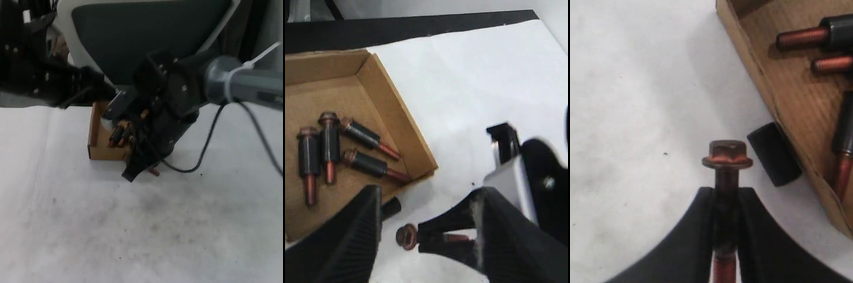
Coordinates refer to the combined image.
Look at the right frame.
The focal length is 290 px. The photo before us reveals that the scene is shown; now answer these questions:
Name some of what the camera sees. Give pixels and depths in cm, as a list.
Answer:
- cardboard box [774,100]: 14.0 cm
- copper bolt [727,154]: 10.7 cm
- loose black sleeve [774,154]: 15.3 cm

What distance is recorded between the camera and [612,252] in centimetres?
16.6

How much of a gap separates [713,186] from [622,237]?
57mm

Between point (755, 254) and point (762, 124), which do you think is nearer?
point (755, 254)

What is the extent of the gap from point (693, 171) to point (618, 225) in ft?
0.17

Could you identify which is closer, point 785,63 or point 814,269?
point 814,269

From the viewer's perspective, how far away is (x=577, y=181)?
0.542ft

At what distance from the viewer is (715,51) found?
166mm

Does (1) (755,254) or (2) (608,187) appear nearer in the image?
(1) (755,254)

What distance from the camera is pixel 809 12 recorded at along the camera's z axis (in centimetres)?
16.4

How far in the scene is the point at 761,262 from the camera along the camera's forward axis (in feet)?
0.23

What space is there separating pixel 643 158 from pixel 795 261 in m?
0.12

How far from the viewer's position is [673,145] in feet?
0.55

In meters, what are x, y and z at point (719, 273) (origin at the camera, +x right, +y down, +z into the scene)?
(0.003, 0.048, 0.109)

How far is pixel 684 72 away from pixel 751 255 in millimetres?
116

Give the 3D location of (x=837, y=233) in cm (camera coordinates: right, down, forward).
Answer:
(7.4, 5.3, 16.9)

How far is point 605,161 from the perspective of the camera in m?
0.17

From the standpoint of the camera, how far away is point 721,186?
10.6 cm
